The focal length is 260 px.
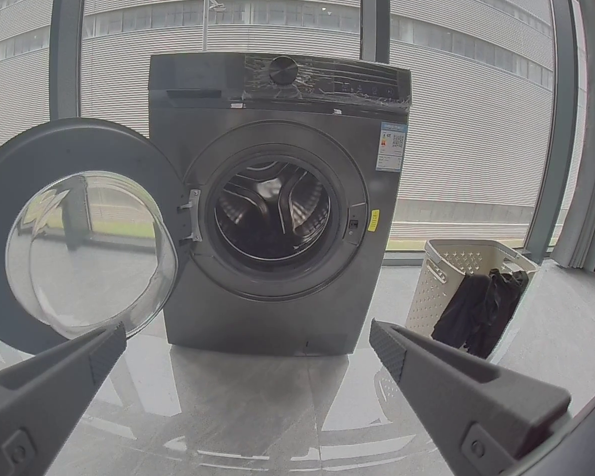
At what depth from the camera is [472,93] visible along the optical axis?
1.16 meters

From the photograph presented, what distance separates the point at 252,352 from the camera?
77.9 centimetres

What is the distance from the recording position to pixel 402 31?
98.0 cm

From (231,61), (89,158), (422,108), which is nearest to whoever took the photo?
(89,158)

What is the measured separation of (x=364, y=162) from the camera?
570 millimetres

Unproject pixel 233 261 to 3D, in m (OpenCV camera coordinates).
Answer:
(-0.158, 0.060, 0.647)

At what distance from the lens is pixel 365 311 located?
0.76 meters

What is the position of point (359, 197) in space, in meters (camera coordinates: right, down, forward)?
(0.147, -0.092, 0.610)

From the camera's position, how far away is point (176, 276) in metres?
0.43

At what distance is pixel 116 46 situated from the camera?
0.81 meters

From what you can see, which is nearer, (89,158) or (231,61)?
(89,158)

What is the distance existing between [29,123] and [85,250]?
1.37 metres

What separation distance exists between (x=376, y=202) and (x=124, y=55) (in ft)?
4.11

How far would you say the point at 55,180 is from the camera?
0.27 metres

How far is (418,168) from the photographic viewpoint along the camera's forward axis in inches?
51.07

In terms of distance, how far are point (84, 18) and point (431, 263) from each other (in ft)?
6.09

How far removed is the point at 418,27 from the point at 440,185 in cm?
81.2

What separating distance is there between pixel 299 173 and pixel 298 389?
59.4 centimetres

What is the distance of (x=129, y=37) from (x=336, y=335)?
4.907 feet

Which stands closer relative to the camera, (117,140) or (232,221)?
(117,140)

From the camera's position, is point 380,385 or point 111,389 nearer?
point 111,389

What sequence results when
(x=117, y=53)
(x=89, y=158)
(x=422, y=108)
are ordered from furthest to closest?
(x=422, y=108) > (x=117, y=53) > (x=89, y=158)

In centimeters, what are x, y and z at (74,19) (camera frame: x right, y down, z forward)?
(-102.8, -103.1, 66.5)
